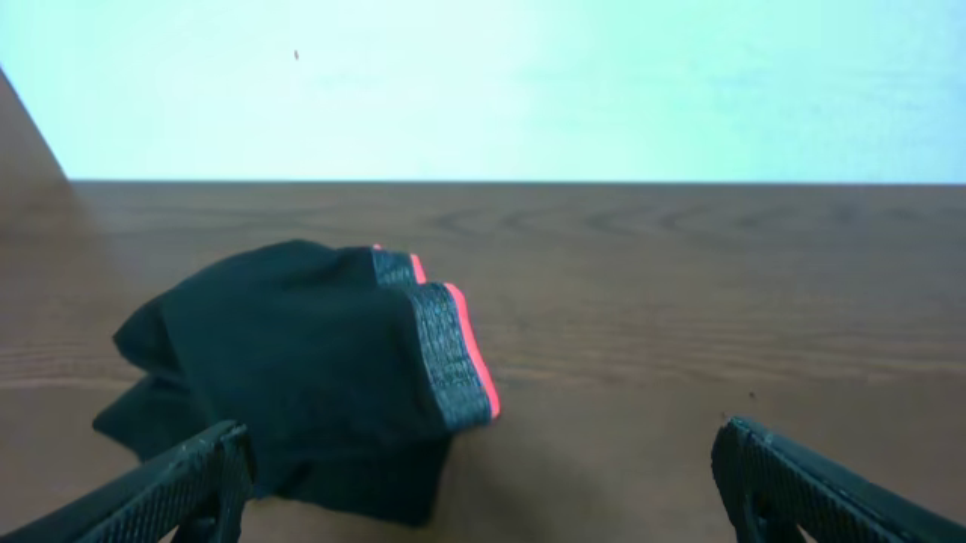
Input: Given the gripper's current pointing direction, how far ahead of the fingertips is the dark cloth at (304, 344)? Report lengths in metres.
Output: 0.187 m
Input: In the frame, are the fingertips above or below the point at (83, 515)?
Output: above
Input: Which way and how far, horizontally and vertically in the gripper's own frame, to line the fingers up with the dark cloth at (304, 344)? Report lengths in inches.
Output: left 4.5 in, down 4.2 in
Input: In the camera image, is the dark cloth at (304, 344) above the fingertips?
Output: yes
